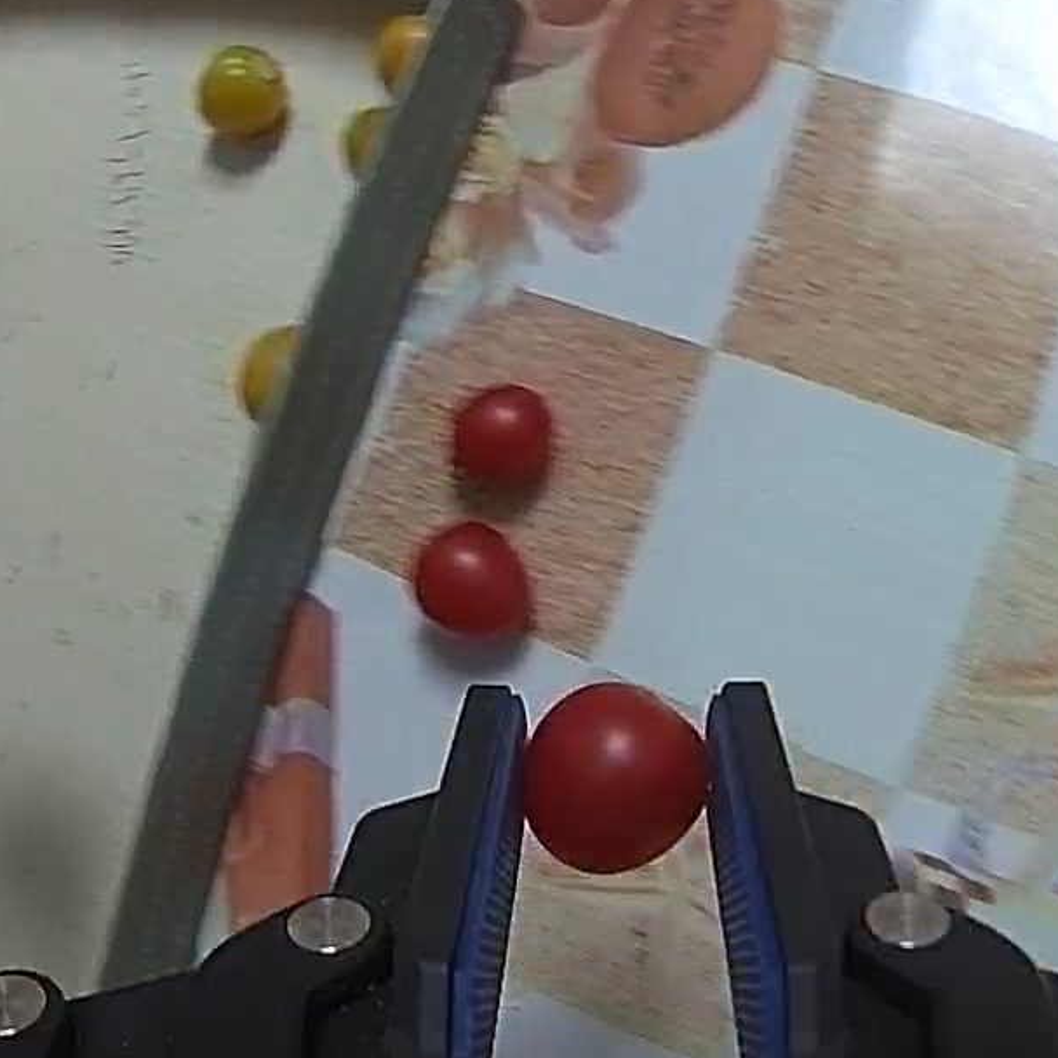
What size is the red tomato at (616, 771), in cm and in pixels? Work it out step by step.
Actual span: about 2.1 cm
Opposite edges: (542, 846), (679, 710)
Span in pixels = sqrt((679 - 542)^2 + (846 - 710)^2) = 193 px
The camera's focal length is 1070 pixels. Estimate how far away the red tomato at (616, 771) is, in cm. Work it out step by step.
Distance = focal length * actual span / span in pixels = 1070 * 2.1 / 193 = 11.6 cm
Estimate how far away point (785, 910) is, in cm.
7.7
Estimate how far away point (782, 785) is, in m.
0.09
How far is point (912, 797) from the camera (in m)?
0.18
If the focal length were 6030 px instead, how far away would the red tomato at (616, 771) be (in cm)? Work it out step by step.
Distance = focal length * actual span / span in pixels = 6030 * 2.1 / 193 = 65.6 cm
